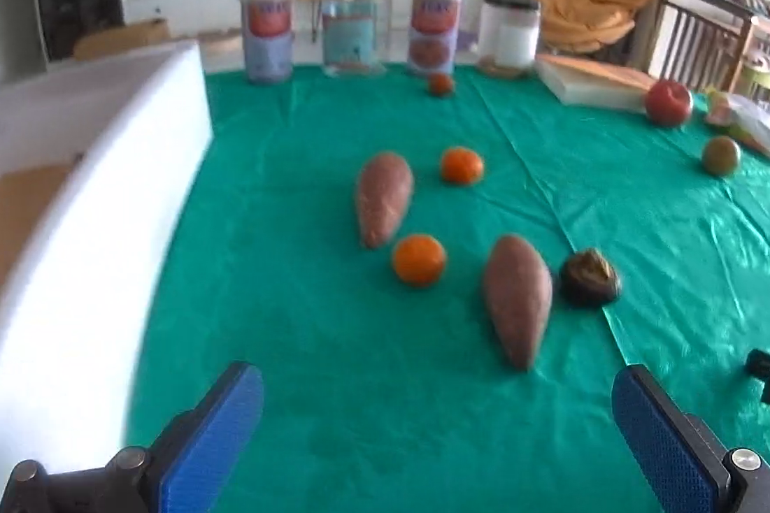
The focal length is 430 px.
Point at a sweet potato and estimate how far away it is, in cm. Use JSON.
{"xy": [516, 275], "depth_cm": 23.2}
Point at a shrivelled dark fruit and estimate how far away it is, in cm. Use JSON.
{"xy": [589, 281], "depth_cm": 25.0}
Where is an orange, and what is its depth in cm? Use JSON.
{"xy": [419, 258], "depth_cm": 25.1}
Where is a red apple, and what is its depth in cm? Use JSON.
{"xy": [668, 98], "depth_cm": 47.6}
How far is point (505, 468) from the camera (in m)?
0.18
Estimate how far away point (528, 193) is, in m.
0.35
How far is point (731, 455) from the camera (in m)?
0.06
